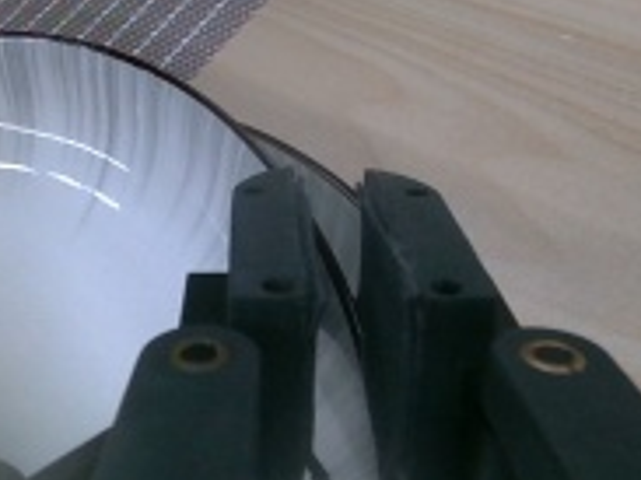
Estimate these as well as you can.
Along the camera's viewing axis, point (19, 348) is 0.166 m out.
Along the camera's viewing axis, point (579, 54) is 0.171 m out.
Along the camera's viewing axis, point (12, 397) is 0.165 m out.
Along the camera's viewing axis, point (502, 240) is 0.153 m out.
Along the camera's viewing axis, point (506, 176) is 0.160 m out.
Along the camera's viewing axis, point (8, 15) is 0.250 m out.
